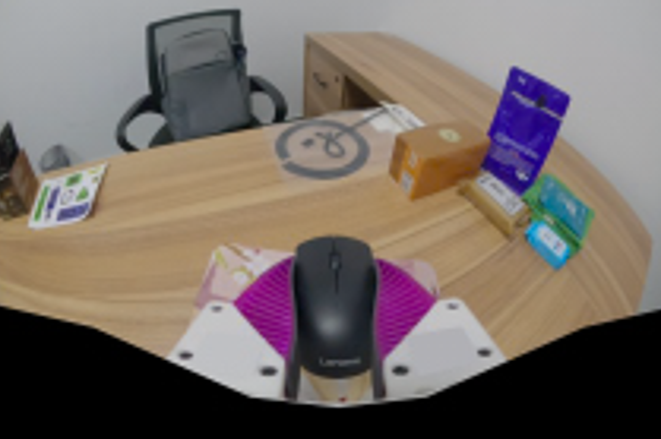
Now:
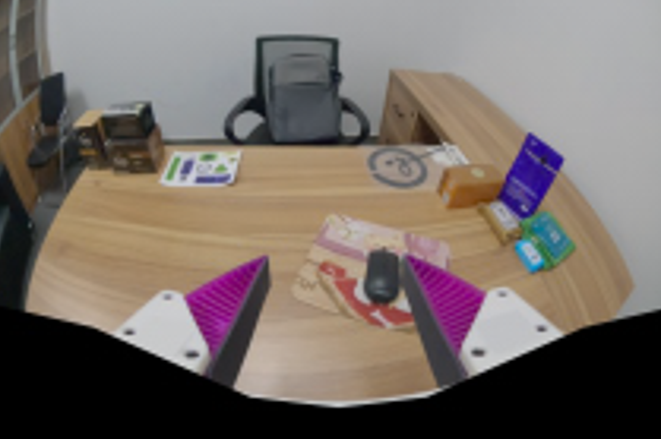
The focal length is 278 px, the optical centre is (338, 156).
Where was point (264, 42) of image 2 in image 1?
[155, 29]
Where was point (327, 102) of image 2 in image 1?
[231, 84]
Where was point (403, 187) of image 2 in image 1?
[334, 177]
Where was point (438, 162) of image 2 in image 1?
[381, 131]
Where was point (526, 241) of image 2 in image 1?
[539, 224]
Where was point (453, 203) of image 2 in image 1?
[420, 189]
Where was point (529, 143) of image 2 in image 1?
[516, 82]
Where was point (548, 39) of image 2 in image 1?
out of view
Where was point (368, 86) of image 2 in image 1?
[285, 63]
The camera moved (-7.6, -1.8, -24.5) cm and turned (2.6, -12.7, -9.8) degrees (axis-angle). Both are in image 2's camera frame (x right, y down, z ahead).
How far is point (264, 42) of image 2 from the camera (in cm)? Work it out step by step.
In image 1: (155, 29)
Lens distortion: too large to triangulate
Estimated depth: about 124.7 cm
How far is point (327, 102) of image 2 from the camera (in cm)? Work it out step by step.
In image 1: (231, 84)
Lens distortion: too large to triangulate
Estimated depth: about 123.6 cm
